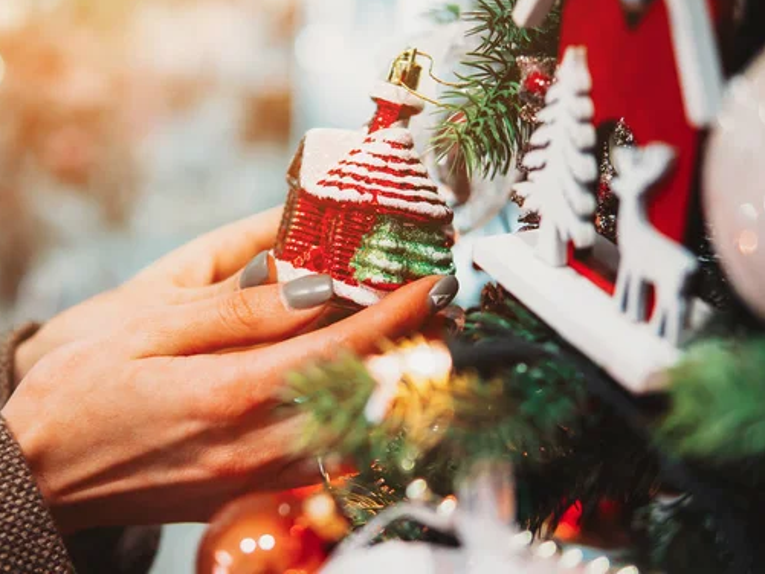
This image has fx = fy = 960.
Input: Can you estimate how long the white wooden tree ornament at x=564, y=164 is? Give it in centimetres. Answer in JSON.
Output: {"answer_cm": 7.5}
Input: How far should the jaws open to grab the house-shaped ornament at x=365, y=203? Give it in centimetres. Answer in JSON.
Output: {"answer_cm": 6.2}
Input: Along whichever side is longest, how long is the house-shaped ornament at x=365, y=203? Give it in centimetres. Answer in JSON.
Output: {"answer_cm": 9.6}
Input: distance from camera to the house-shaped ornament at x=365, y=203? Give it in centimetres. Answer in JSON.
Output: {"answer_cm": 35.4}
